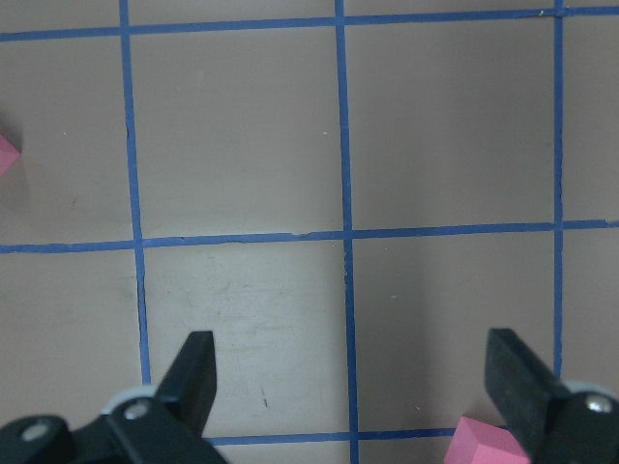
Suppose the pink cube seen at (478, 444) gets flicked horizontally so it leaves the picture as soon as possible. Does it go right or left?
right
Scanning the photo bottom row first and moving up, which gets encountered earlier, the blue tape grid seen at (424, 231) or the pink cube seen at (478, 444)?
the pink cube
